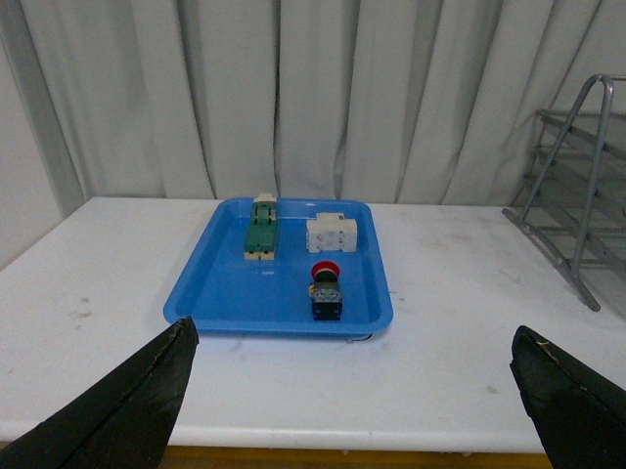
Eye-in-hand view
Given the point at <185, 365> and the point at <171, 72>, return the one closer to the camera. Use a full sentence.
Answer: The point at <185, 365> and the point at <171, 72> differ in depth, and the closer of them is the point at <185, 365>.
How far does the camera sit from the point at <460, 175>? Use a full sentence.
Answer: The range from the camera to the point at <460, 175> is 71.3 cm.
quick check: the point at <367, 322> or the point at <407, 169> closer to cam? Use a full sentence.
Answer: Of the point at <367, 322> and the point at <407, 169>, the shallower in depth is the point at <367, 322>.
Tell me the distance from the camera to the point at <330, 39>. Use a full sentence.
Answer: The camera sees the point at <330, 39> at a depth of 57.9 cm.
